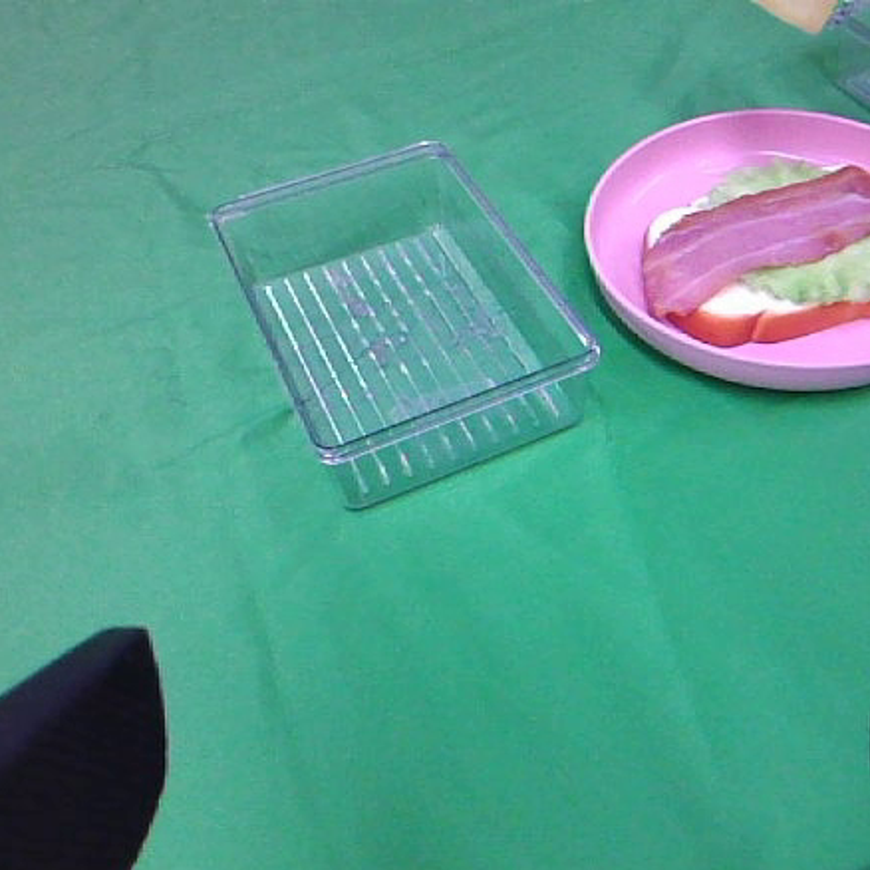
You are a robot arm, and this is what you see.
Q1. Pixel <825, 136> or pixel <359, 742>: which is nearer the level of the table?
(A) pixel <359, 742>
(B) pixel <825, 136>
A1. A

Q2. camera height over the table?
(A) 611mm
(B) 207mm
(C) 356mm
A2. C

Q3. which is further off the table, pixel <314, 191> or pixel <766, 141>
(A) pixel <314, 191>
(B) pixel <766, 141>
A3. A

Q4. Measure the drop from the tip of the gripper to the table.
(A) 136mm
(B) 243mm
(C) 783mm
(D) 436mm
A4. B

